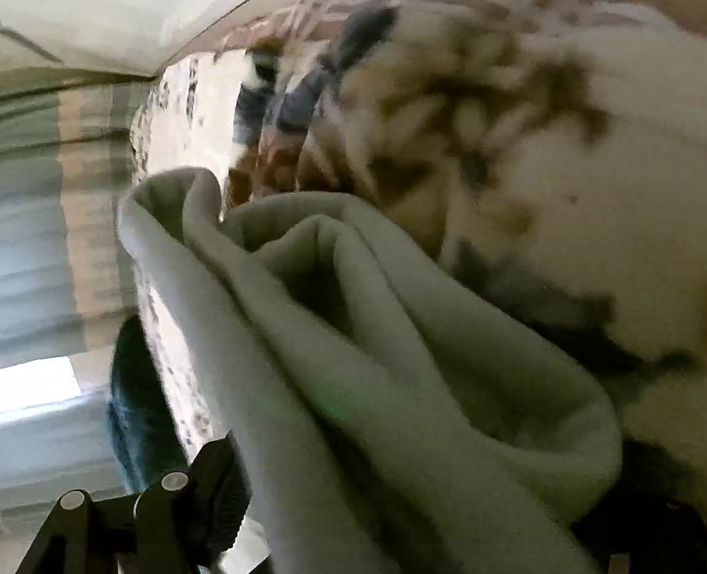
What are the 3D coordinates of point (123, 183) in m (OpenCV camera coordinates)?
(-0.971, -0.445, 1.320)

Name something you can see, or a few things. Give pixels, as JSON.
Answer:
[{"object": "pants", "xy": [373, 358]}]

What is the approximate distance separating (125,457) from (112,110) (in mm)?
1316

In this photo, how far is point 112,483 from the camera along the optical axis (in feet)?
6.040

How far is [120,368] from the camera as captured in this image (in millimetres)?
1283

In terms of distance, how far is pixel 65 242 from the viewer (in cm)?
126.9

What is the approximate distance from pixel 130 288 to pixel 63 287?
1.127 feet

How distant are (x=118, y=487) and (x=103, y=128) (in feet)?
7.126

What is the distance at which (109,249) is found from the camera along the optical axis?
4.607 feet

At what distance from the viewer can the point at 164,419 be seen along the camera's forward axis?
1.139 metres

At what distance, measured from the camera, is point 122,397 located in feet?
3.845

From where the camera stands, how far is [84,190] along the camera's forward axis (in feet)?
4.057

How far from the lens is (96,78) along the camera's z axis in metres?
1.009

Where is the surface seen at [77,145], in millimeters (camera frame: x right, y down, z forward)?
(-1119, -583, 1127)

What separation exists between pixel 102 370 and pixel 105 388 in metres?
0.131
